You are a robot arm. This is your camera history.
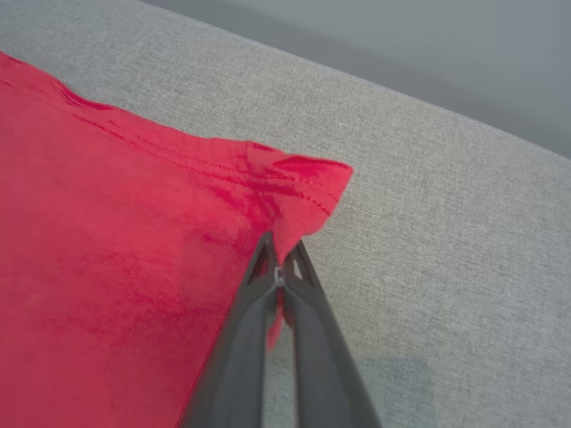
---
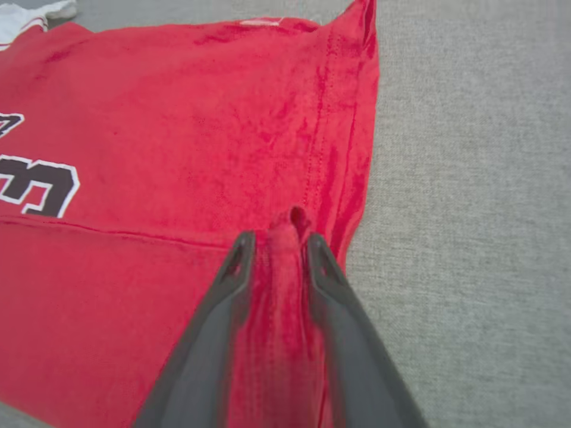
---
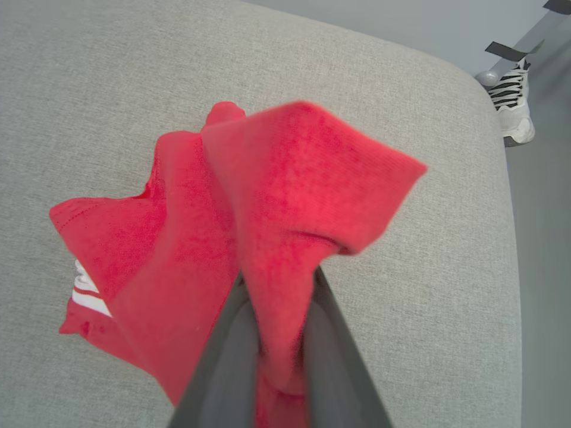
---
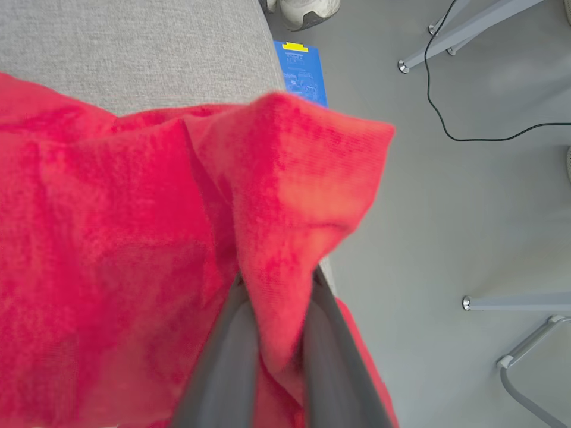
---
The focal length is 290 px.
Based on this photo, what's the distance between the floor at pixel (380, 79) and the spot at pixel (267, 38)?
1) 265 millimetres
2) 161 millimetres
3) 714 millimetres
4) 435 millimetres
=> 3) 714 millimetres
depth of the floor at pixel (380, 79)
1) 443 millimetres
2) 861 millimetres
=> 2) 861 millimetres
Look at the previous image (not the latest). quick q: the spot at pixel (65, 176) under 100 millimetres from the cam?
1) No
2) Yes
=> 1) No
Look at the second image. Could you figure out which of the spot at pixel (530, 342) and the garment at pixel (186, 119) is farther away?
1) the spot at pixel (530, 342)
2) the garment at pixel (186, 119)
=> 2) the garment at pixel (186, 119)
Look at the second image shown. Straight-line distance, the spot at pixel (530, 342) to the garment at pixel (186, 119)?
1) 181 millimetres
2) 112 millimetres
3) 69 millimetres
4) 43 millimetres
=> 1) 181 millimetres
